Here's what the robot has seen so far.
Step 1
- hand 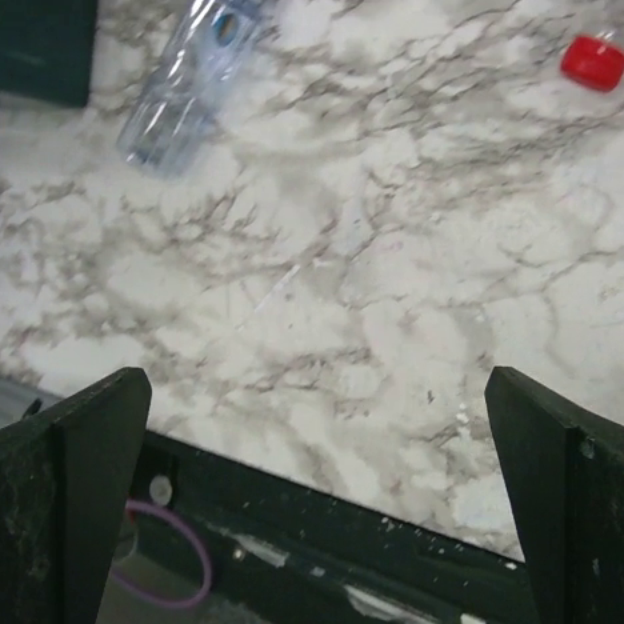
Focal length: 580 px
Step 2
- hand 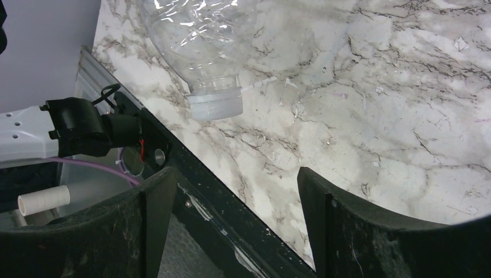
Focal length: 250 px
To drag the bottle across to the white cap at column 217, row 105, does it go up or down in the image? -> down
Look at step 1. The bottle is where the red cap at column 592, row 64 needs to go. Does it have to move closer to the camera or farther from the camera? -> farther
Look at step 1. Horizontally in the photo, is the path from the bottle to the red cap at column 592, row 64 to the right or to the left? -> right
